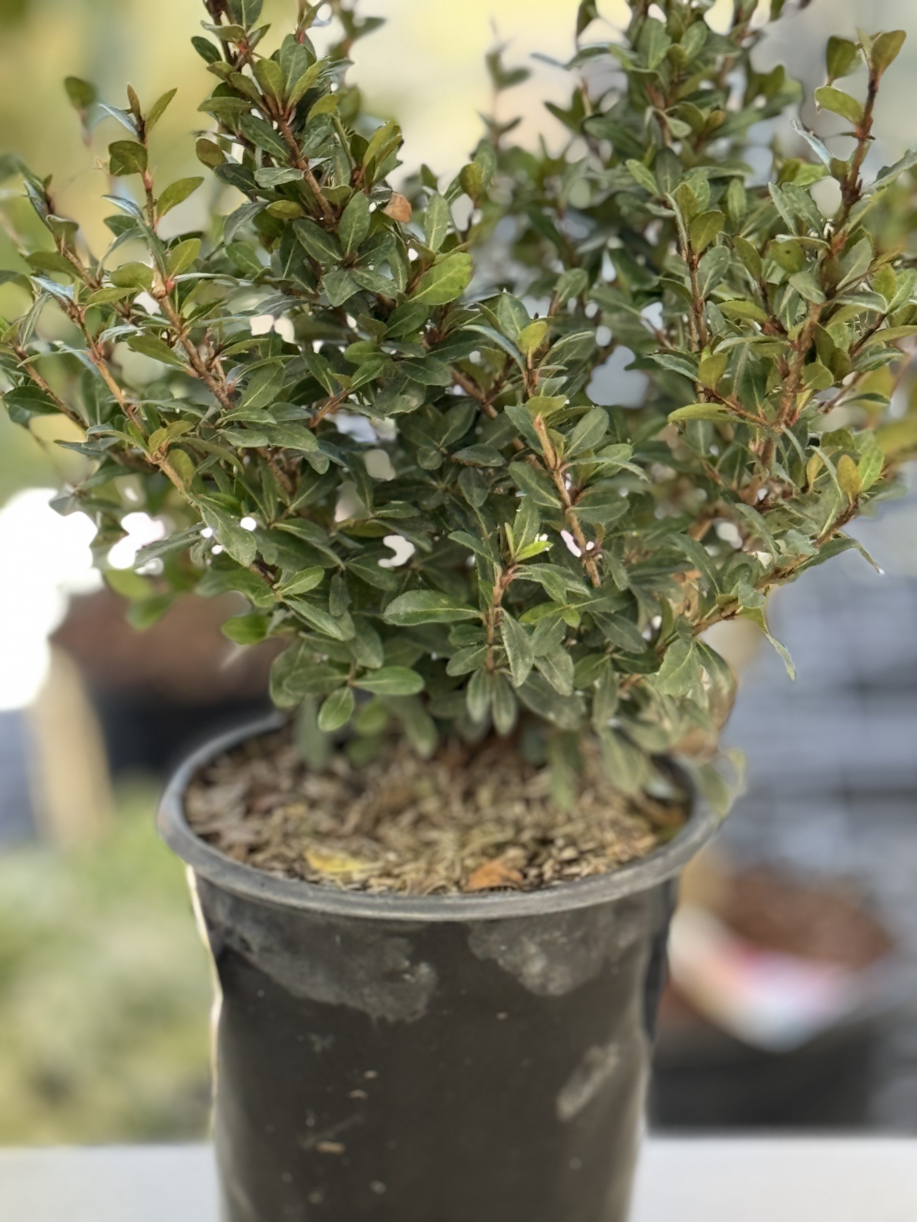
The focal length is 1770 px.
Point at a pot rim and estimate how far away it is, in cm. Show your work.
Position in the image: (411, 904)
Opposite edges: (162, 836), (680, 870)
Span in pixels = √((680 − 162)² + (870 − 836)²) = 519 px
Actual span ≈ 16.4 cm
Distance from the camera = focal length × actual span / span in pixels = 1770 × 16.4 / 519 = 55.9 cm
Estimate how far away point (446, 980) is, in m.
0.560
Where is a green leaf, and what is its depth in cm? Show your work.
Position in the image: (427, 609)
Opposite edges: (385, 609), (478, 611)
Span in pixels = √((478 − 385)² + (611 − 609)²) = 93 px
Actual span ≈ 2.7 cm
Distance from the camera = focal length × actual span / span in pixels = 1770 × 2.7 / 93 = 51.4 cm
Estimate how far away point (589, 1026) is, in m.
0.587
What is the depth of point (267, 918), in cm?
56.9
